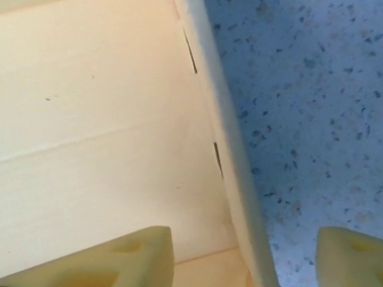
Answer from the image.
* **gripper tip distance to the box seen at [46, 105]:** 3.4 inches
